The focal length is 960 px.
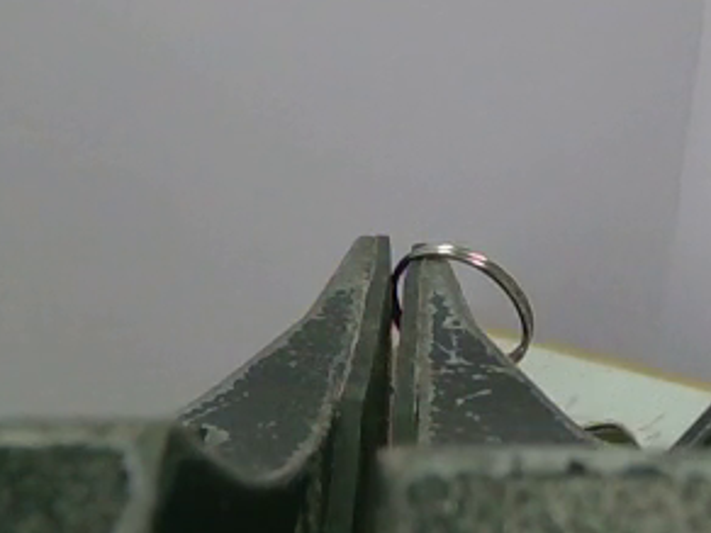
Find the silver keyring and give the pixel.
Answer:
[473,281]

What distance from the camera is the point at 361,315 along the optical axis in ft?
0.38

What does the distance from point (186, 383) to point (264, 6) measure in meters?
0.30

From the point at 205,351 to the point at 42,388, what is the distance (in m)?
0.12

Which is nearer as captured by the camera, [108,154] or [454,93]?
[108,154]

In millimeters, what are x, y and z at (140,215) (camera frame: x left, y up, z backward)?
(157, 39, -719)

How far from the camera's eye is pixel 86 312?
72.2 centimetres

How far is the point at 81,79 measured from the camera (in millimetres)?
669

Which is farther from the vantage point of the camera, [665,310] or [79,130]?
[665,310]

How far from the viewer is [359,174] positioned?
79.6 centimetres

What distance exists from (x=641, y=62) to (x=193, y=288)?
1.585 feet

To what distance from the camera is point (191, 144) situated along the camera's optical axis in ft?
2.37

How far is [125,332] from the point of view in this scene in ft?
2.43

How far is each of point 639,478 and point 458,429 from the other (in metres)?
0.05

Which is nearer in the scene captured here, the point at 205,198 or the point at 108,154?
the point at 108,154

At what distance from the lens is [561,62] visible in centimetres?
86.1

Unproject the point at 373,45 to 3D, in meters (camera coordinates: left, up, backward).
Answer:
(-0.015, 0.181, -0.768)

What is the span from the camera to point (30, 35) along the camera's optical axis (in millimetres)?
646
